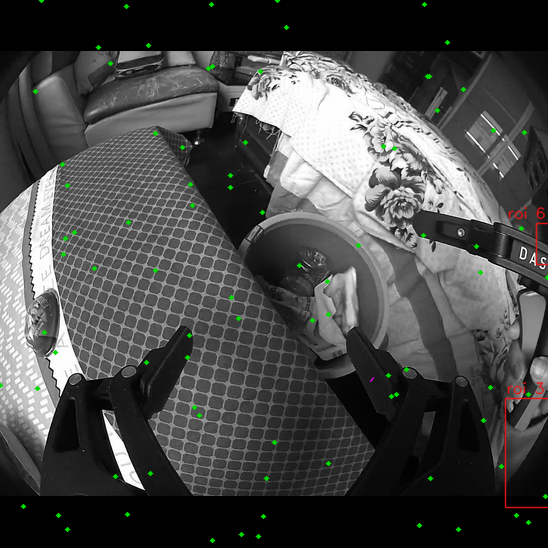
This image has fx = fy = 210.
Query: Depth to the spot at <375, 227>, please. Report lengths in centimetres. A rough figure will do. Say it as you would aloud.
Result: thirty-four centimetres
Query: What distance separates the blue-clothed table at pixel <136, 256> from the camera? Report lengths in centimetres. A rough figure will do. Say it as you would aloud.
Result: seventeen centimetres
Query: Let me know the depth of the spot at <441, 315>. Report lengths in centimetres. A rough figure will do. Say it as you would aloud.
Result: thirty centimetres
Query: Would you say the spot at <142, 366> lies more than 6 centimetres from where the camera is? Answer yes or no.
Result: yes
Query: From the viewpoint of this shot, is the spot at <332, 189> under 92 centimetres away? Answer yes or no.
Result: yes
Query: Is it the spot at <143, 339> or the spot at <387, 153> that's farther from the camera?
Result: the spot at <387, 153>
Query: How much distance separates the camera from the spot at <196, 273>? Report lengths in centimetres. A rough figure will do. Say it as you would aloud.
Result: eighteen centimetres
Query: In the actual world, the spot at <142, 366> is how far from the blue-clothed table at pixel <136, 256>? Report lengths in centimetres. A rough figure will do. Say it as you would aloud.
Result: thirteen centimetres
